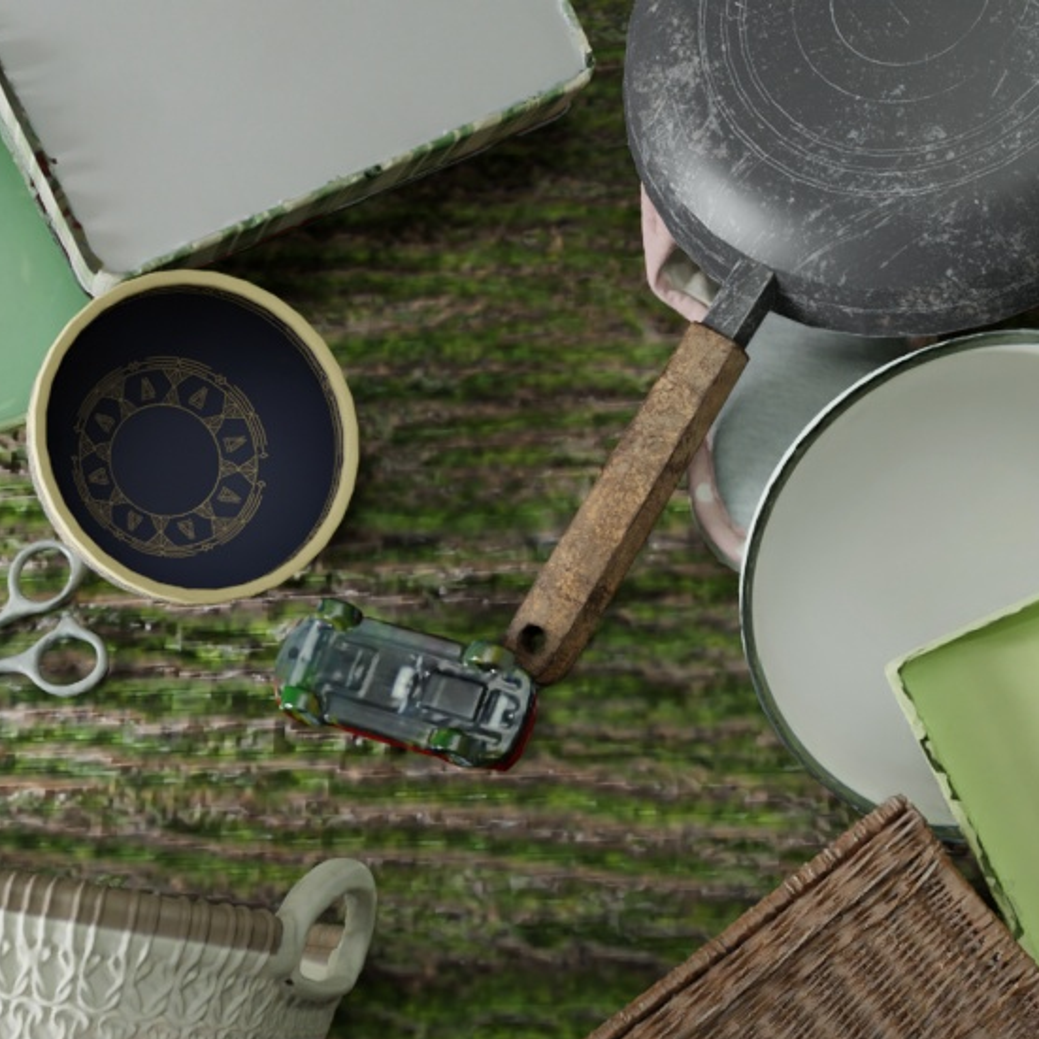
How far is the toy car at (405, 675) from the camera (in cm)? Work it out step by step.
Opposite edges: (279, 650), (535, 720)
True span ≈ 9.0 cm
Span in pixels = √((535 - 279)² + (720 - 650)²) = 265 px
Focal length ≈ 1730 px
Distance = focal length · true span / span in pixels = 1730 · 9.0 / 265 = 58.8 cm
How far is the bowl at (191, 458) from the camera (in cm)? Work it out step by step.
Opposite edges: (26, 437), (357, 437)
True span ≈ 11.7 cm
Span in pixels = 357 - 26 = 331 px
Distance = focal length · true span / span in pixels = 1730 · 11.7 / 331 = 61.2 cm
